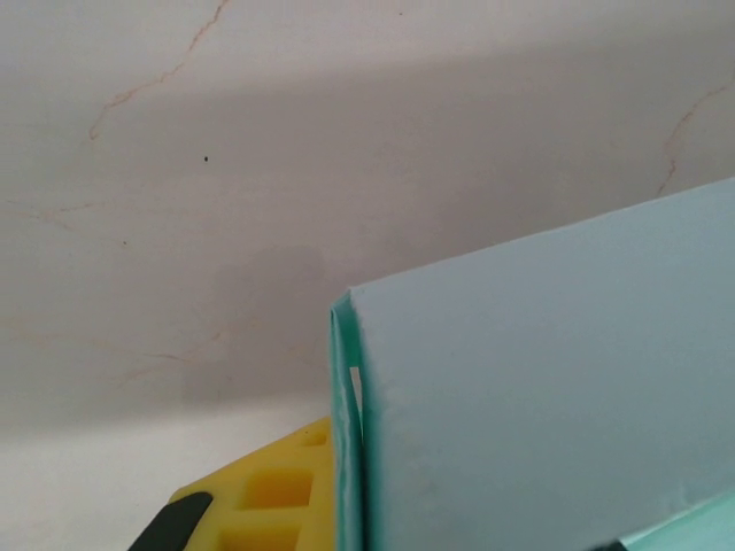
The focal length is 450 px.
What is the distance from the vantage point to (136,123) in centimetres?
12.6

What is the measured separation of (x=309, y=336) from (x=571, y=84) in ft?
0.405

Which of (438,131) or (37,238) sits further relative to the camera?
(438,131)

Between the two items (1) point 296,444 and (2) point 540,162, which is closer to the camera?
(1) point 296,444

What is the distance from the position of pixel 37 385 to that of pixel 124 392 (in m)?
0.022

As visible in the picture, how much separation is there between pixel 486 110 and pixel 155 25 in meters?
0.103

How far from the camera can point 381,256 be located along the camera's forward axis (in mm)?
140

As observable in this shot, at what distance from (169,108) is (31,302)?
65 millimetres

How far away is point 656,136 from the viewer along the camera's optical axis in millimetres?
162

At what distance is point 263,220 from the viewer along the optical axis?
0.133 meters

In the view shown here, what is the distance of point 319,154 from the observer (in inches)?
5.38

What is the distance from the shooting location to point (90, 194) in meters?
0.124

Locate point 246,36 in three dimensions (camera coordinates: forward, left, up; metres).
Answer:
(0.133, 0.036, 0.071)

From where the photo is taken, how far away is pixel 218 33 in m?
0.131

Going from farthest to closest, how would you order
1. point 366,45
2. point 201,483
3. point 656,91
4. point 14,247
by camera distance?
point 656,91 > point 366,45 > point 14,247 > point 201,483

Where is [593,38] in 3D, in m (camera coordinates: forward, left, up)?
(0.157, -0.079, 0.083)

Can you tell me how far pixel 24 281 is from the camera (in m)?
0.120

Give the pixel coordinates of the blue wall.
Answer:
(540,402)
